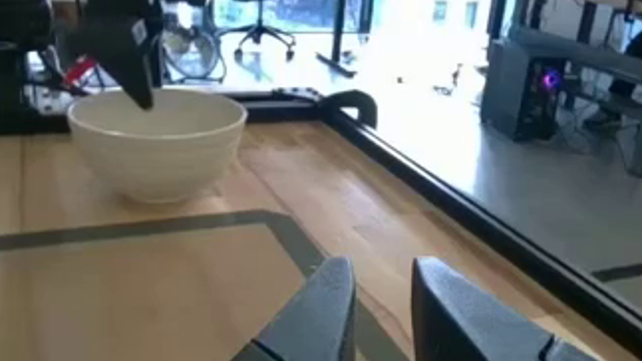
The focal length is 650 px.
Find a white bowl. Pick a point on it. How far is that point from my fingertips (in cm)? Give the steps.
Where the fingertips would meet: at (396, 289), depth ≈ 10.9 cm
White bowl: at (160, 149), depth ≈ 50.9 cm
Ahead = object depth − fingertip depth = 50.9 − 10.9 = 40.0 cm
Right of the fingertips ≈ -14.8 cm
Down from the fingertips ≈ -4.2 cm
Total distance = √(ahead² + right² + down²) = √(40.0² + (-14.8)² + (-4.2)²) = 42.9 cm
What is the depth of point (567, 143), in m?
3.542
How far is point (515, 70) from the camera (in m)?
3.474
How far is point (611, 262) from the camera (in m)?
2.296
